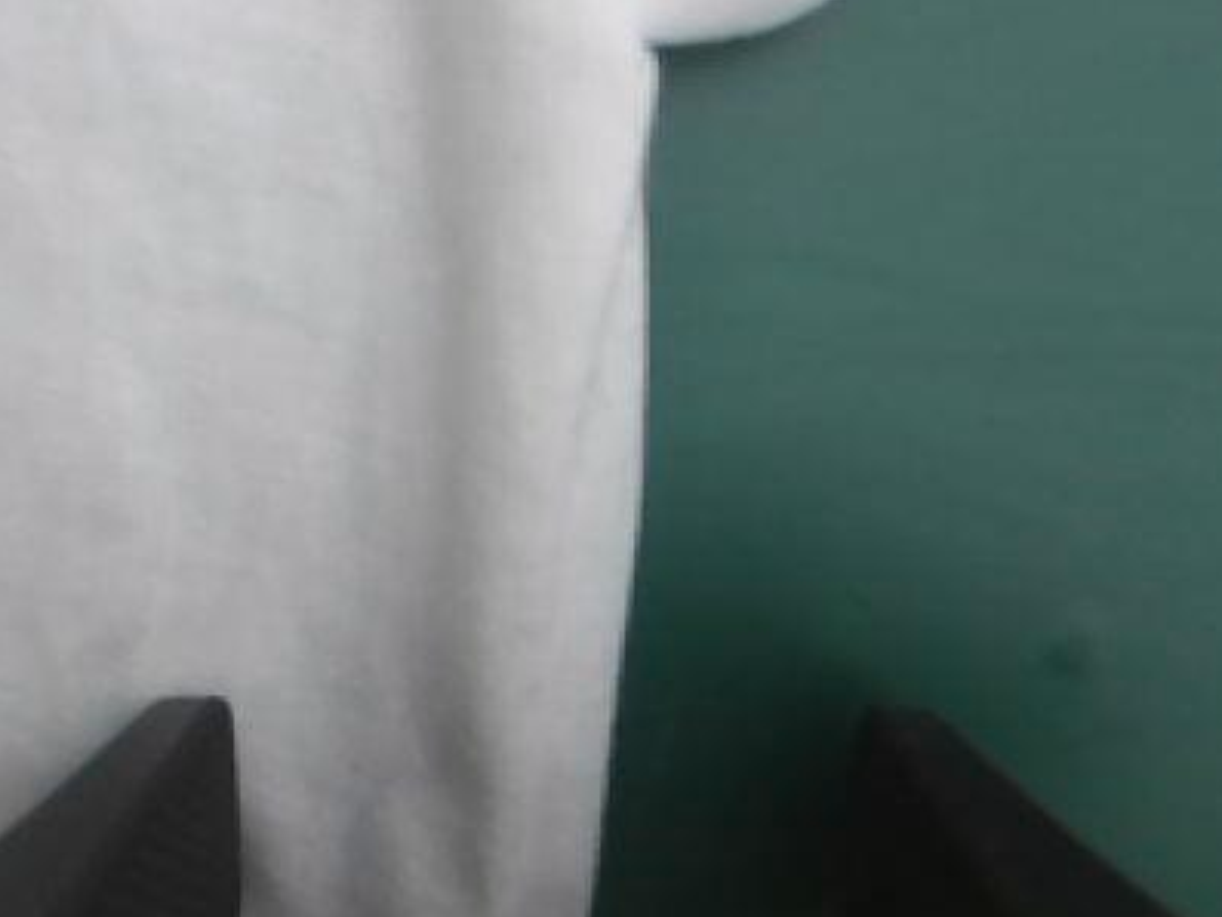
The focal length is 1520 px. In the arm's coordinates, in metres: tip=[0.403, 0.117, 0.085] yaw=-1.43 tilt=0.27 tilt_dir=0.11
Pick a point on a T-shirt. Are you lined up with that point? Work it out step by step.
T-shirt: pixel (90, 158)
Going straight down, the gripper lands at: (539, 811)
Gap right in the picture ≈ -0.034 m
Gap up in the picture ≈ 0.051 m
Picture right, in the arm's axes = (cos(yaw), sin(yaw)) = (cos(-1.43), sin(-1.43)) = (0.140, -0.990)
Picture up, in the arm's axes = (-sin(yaw), cos(yaw)) = (0.990, 0.140)
Move = gap right · picture right + gap up · picture up = -0.034 · (0.140, -0.990) + 0.051 · (0.990, 0.140) = (0.046, 0.041) m
Goal = tip + move = (0.403, 0.117) + (0.046, 0.041) = (0.449, 0.158) m
Distance to move = √(0.046² + 0.041²) = 0.062 m
Lined up (within 0.02 m)? 0.062 ≥ 0.02, so no
